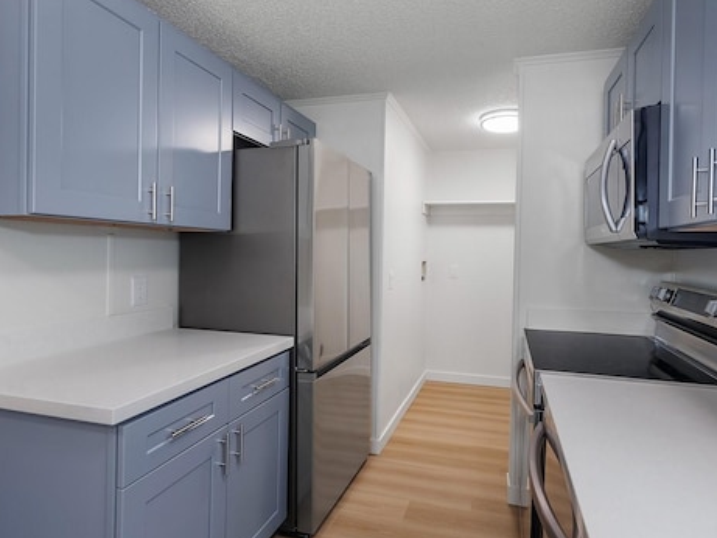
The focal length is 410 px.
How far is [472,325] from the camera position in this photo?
399 cm

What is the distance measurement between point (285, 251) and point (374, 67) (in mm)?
1143

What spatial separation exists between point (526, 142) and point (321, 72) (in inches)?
47.4

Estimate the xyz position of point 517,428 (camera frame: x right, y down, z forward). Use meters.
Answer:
(0.84, 0.83, 2.10)

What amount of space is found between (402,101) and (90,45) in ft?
5.94

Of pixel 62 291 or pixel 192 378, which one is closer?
pixel 192 378

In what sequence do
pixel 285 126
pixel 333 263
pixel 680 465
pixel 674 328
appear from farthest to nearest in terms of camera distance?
1. pixel 285 126
2. pixel 333 263
3. pixel 674 328
4. pixel 680 465

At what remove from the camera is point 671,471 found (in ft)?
2.24

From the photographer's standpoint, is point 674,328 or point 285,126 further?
point 285,126

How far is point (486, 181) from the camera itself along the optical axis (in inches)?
146

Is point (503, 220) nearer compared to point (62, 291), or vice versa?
point (62, 291)

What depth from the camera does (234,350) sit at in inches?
65.6

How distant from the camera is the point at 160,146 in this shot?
159cm

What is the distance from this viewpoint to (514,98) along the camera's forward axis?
97.7 inches

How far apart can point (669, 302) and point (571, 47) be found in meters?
1.26

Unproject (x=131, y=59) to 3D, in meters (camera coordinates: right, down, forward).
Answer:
(-0.76, -0.71, 1.45)

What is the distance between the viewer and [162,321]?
2.08 metres

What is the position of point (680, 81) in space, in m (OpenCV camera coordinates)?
(0.88, -0.51, 1.02)

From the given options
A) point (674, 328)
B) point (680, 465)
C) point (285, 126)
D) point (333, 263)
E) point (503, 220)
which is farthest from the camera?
point (503, 220)

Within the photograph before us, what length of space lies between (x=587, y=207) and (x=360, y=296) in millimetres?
1276

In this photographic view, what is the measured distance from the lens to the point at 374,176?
262 centimetres

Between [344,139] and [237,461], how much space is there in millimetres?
1947

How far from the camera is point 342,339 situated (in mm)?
2146
